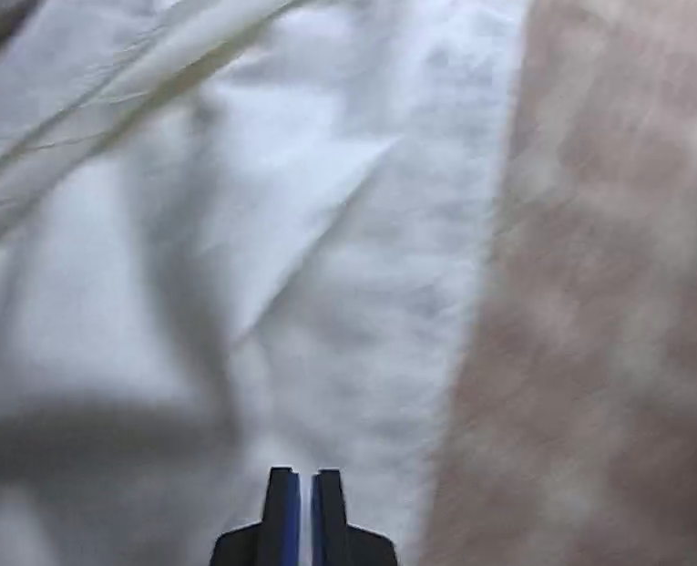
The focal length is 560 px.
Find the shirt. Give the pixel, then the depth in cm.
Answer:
(167, 185), 18.1 cm

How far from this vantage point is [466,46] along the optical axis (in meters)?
0.183

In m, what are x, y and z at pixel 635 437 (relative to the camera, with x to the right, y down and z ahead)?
(0.076, 0.038, 0.128)

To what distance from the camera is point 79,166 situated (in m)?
0.193

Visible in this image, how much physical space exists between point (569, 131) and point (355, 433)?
113mm

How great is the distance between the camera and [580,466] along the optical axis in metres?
0.130

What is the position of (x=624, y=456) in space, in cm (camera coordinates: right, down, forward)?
(7.3, 4.3, 12.7)

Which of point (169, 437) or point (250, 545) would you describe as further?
point (169, 437)

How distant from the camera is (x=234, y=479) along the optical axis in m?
0.148

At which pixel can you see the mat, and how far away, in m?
(620, 276), 0.143 m

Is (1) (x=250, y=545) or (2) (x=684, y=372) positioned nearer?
(1) (x=250, y=545)

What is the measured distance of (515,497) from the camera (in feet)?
0.436

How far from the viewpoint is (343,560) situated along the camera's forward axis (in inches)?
3.23

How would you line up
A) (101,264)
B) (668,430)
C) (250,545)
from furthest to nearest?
(101,264) → (668,430) → (250,545)

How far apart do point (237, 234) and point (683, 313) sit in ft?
0.433

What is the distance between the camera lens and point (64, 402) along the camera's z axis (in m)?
0.155

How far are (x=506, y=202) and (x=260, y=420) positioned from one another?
0.314 ft

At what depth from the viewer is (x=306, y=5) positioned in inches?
7.81
